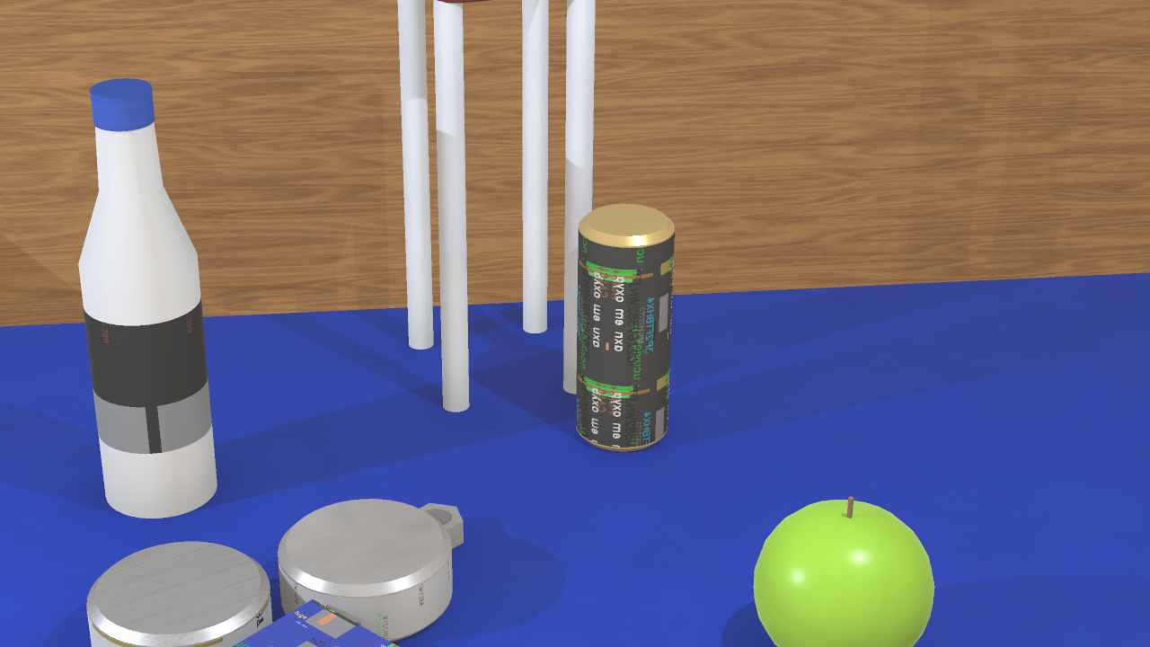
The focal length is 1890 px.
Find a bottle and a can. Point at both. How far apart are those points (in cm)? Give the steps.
Bottle: pixel (144, 321), depth ≈ 95.7 cm
Can: pixel (369, 565), depth ≈ 90.8 cm
Difference in the image plane ≈ 16.8 cm
Depth difference = 95.7 − 90.8 = 4.9 cm
Straight-line distance = √(difference in the image plane² + depth difference²) = √(16.8² + 4.9²) = 17.5 cm
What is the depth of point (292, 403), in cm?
112.2
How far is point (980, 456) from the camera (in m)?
1.075
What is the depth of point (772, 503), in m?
1.028
